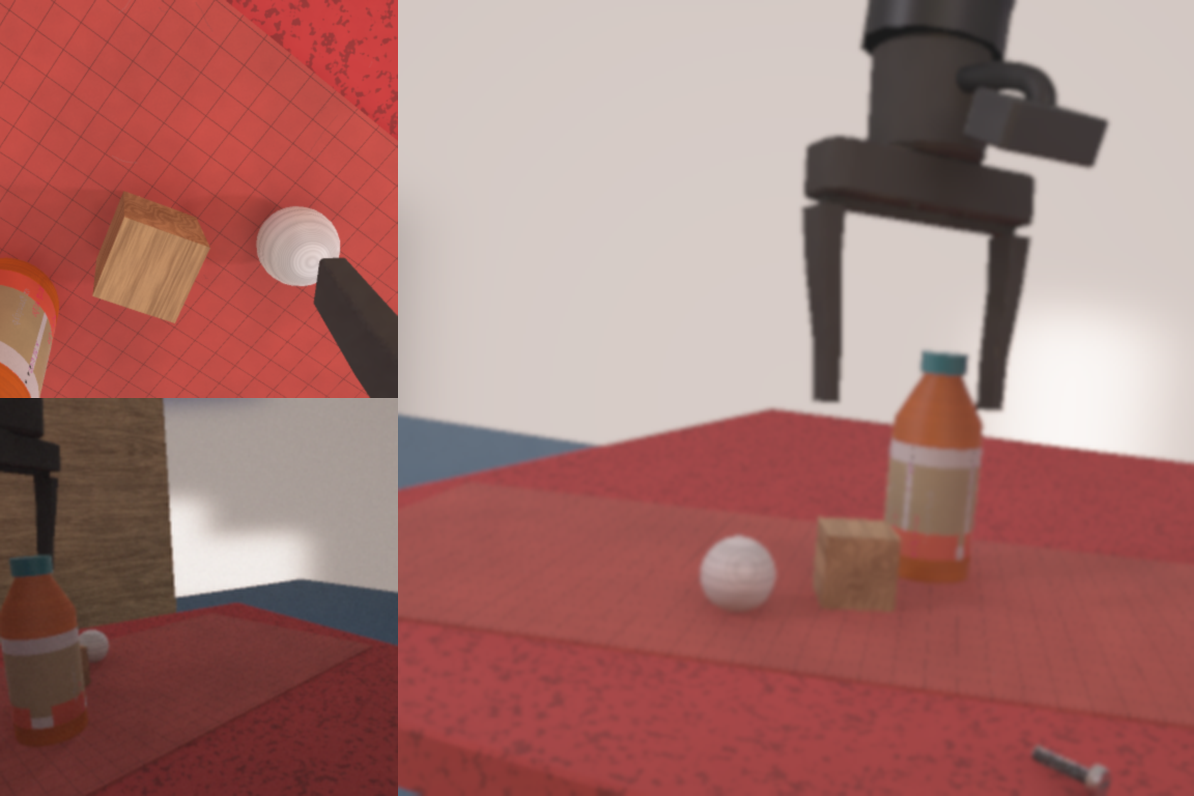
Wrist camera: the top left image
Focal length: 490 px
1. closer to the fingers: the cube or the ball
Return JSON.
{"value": "cube"}
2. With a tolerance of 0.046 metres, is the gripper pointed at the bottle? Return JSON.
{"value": false}
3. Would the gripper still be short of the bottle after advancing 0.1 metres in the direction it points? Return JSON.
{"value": false}
